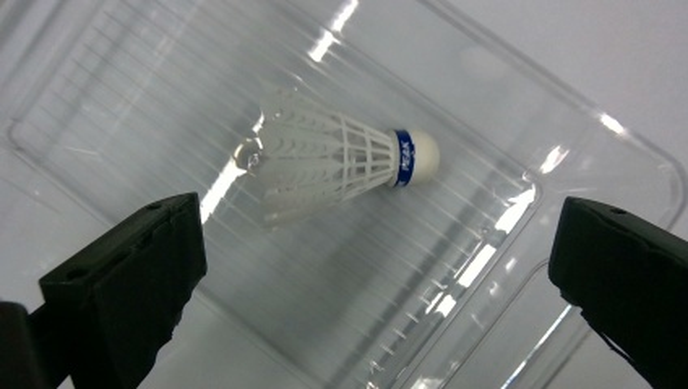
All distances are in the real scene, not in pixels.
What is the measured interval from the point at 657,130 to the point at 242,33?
0.212 metres

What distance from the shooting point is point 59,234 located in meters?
0.192

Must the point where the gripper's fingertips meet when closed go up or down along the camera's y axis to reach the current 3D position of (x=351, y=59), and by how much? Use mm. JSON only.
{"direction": "up", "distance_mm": 76}

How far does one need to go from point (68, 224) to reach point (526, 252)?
0.795 ft

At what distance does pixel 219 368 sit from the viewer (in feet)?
0.609

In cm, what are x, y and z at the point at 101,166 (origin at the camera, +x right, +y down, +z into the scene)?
(-13.2, -1.6, 18.9)

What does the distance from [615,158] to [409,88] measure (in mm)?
106

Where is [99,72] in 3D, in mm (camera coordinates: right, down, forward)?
(-132, -66, 188)

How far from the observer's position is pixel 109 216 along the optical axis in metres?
0.190

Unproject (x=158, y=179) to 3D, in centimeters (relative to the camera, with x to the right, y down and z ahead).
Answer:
(-9.9, -0.8, 18.7)

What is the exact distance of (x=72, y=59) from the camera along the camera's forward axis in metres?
0.189

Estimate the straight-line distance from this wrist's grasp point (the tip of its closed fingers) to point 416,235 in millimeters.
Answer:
71

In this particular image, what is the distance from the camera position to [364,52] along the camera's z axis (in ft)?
0.583

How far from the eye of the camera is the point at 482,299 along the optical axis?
0.578 feet

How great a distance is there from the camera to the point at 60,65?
18.9cm

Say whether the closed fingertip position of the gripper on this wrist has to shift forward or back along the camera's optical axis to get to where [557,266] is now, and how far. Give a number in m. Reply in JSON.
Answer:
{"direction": "back", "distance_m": 0.028}

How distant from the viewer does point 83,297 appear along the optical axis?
0.177ft

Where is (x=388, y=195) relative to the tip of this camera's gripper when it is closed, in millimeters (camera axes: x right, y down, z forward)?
(13, -7, 64)

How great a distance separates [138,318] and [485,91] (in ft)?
0.559

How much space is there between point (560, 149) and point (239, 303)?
7.10 inches

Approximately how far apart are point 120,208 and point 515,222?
0.677 ft

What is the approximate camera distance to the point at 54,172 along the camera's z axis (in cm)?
19.1
